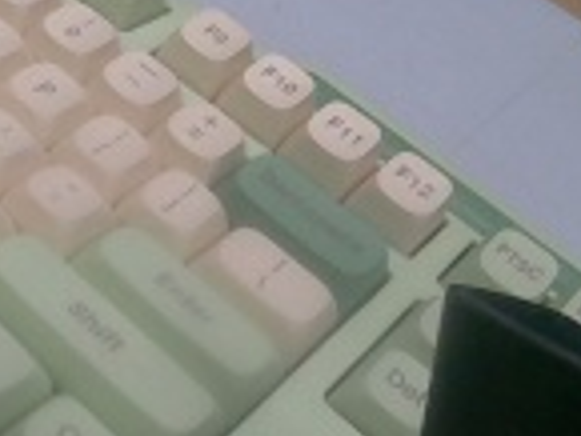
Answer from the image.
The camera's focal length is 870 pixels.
The photo places the spot at (302,434) at a depth of 154 millimetres.
The spot at (366,46) sits deeper in the scene than the spot at (234,298), by 164 millimetres.
The estimated depth of the spot at (234,150) from the camera is 188 millimetres.
In camera coordinates, the spot at (282,306) has a depth of 165 millimetres.
The spot at (234,366) lies at roughly 150 millimetres from the camera.
The vector from the spot at (302,434) to the spot at (234,150) has a length of 64 millimetres.
The spot at (346,426) sits 159 millimetres from the camera.
